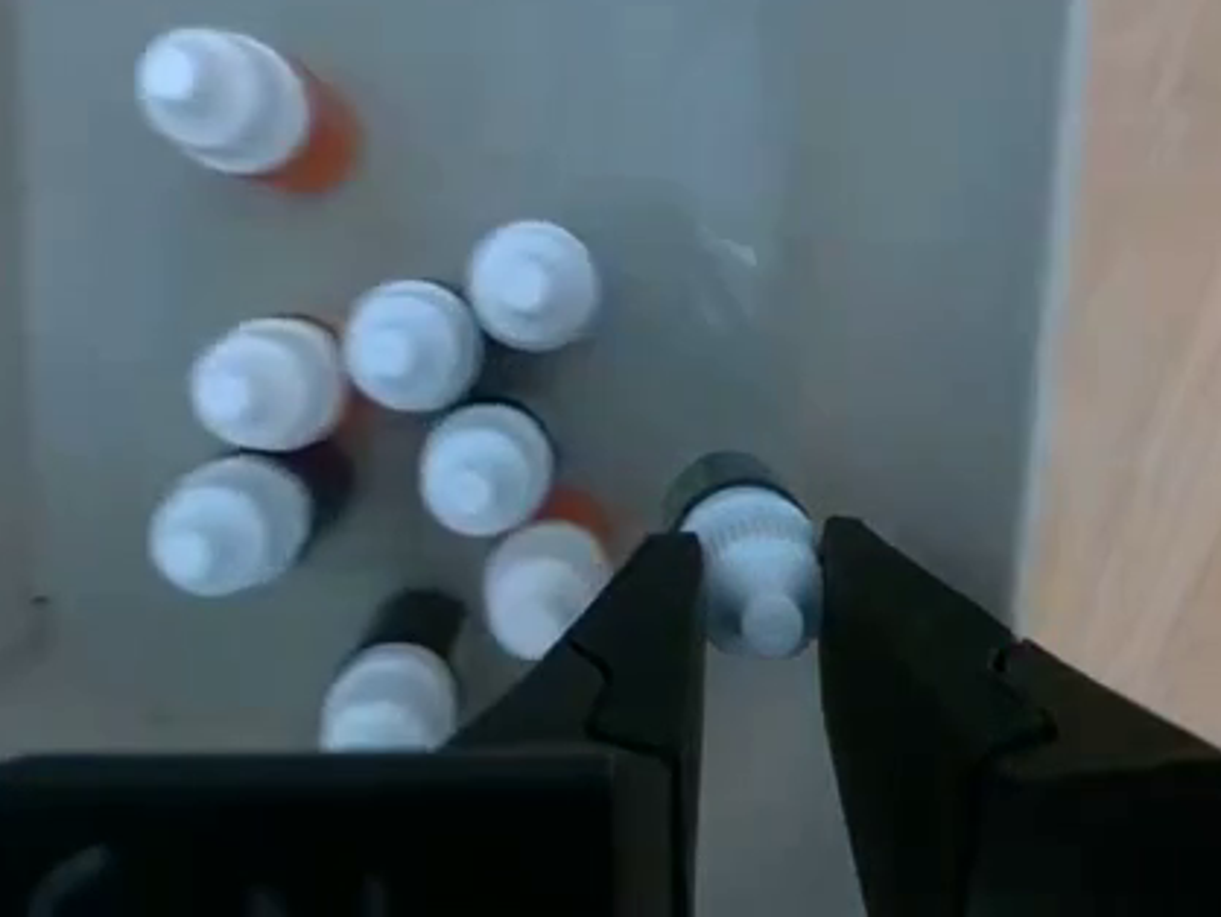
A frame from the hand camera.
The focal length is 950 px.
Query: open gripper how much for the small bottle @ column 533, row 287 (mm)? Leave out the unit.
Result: 17
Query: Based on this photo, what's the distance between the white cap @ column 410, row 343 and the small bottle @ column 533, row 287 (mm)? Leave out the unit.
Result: 18
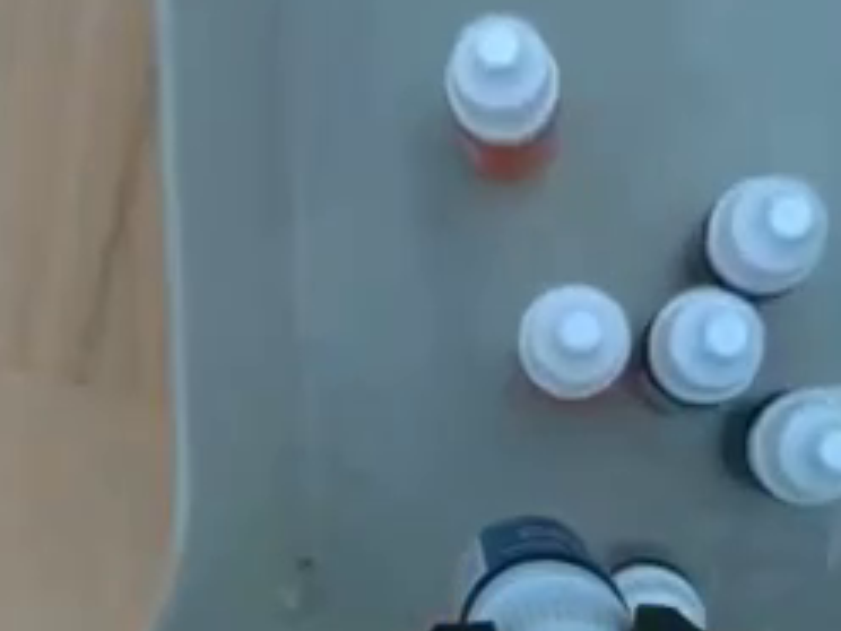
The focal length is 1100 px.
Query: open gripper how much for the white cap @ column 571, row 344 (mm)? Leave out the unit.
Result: 17
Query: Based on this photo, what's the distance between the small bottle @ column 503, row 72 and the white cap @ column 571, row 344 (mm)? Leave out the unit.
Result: 42
